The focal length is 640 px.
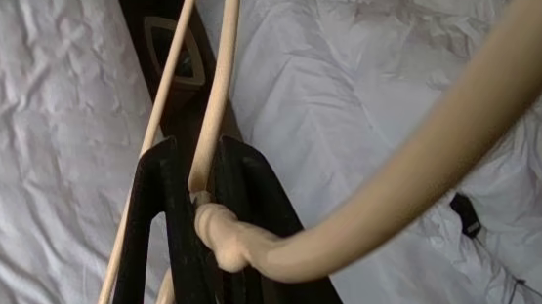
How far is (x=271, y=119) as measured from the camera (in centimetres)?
156.3

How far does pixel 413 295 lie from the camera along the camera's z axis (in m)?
1.338

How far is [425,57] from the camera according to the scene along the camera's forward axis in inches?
57.40

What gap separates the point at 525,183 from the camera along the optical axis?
1.544m

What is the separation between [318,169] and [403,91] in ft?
0.792

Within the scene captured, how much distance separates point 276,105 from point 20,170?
2.646 ft

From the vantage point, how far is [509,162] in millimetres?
1516

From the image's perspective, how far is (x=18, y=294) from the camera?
749 millimetres

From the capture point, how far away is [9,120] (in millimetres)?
879

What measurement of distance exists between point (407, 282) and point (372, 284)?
68 mm

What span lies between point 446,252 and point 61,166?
0.873 metres

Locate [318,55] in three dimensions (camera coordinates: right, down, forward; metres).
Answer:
(0.103, -0.226, 1.561)

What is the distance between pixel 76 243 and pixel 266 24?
0.918 meters

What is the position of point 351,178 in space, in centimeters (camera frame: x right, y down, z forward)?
(16.4, 6.1, 142.1)

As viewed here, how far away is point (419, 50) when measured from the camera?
4.849ft

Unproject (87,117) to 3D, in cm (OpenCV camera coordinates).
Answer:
(-29.2, -5.5, 97.8)

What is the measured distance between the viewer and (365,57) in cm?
152.8
